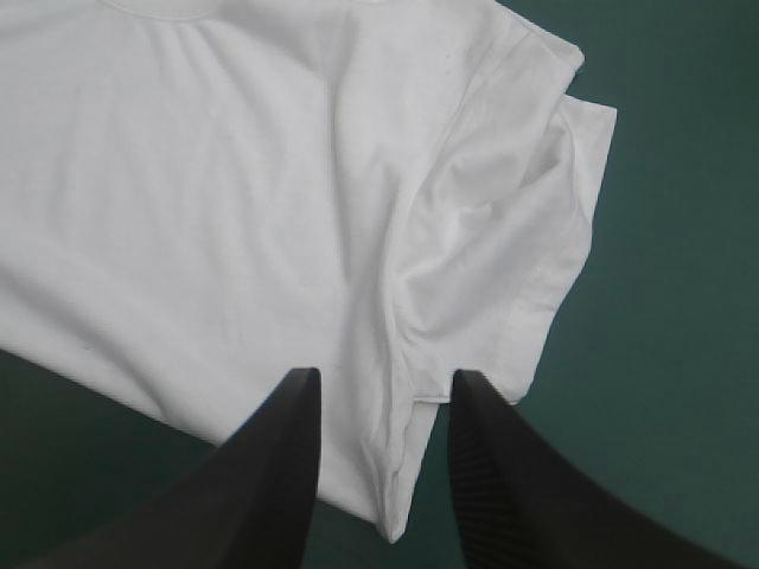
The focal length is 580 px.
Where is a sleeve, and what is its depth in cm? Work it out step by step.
Pixel: (493, 248)
Opposite edges: (423, 400), (578, 50)
Size in pixels = √((578 - 423)² + (400 - 50)²) = 383 px
True size ≈ 23.1 cm
Distance from the camera = focal length × true size / size in pixels = 580 × 23.1 / 383 = 35.0 cm
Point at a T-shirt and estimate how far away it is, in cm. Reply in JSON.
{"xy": [254, 190], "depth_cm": 34.7}
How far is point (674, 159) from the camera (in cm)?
34.1
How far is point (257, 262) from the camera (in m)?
0.335
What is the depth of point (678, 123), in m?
0.347
